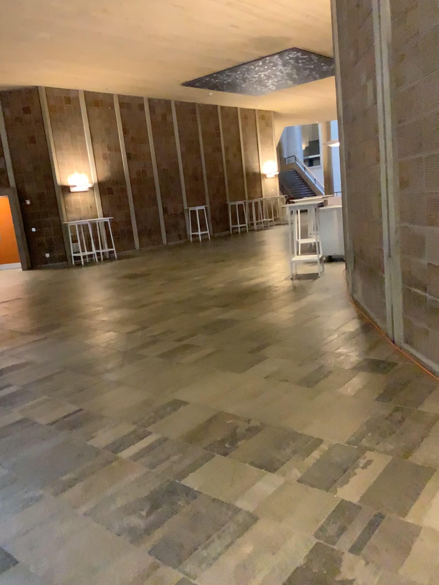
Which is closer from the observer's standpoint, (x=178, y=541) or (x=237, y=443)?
(x=178, y=541)

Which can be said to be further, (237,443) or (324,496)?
(237,443)

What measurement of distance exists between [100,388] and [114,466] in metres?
1.26

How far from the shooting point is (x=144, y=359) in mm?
4551

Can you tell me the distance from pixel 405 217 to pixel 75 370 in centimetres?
311

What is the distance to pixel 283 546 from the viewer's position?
78.9 inches

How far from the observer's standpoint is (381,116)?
3.73 metres

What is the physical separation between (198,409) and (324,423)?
0.88 m

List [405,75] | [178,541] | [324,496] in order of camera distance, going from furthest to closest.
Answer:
[405,75], [324,496], [178,541]

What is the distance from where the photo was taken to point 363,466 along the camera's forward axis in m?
2.48

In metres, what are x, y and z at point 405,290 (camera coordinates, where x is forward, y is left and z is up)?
(3.96, -1.53, -0.03)

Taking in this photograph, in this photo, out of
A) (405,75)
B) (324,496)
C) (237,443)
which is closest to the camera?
(324,496)

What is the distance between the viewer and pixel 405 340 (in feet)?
13.2

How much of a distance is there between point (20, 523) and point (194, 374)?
1.91 m

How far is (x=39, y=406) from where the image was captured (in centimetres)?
368

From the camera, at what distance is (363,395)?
329 cm

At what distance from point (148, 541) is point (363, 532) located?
0.92 metres

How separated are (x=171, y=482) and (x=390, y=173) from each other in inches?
109

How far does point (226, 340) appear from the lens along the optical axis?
4.87 metres

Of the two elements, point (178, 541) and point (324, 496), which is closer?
point (178, 541)

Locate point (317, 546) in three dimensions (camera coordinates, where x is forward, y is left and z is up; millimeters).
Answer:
(1980, -406, -1064)

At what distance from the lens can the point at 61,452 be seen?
9.68 ft

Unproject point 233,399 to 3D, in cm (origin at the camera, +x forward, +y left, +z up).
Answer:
(346, -11, -82)
